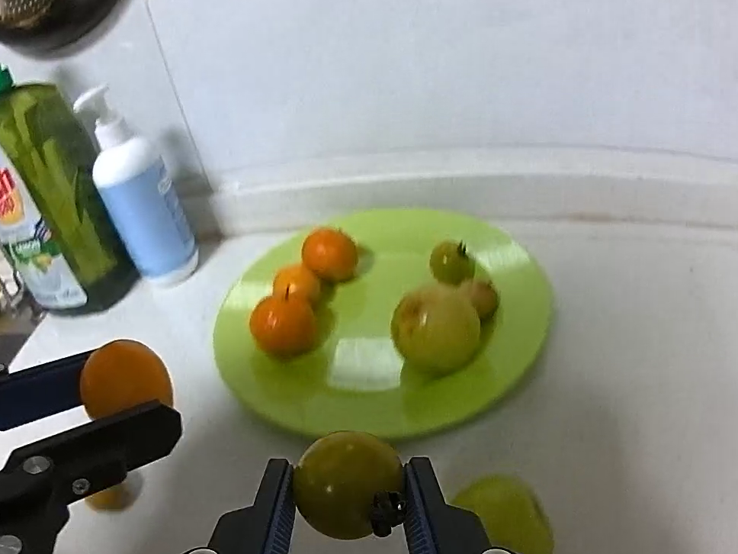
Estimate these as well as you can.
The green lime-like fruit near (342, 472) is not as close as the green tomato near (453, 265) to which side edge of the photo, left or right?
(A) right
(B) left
A

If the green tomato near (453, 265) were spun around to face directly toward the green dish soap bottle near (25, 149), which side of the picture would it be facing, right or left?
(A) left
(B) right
A

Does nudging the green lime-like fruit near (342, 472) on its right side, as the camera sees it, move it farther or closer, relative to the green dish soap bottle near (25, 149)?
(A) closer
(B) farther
A

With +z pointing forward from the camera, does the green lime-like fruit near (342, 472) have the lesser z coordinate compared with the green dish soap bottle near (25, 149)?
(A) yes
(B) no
A

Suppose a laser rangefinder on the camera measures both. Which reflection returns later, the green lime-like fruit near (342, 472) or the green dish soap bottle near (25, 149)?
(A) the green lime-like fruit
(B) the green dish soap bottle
B

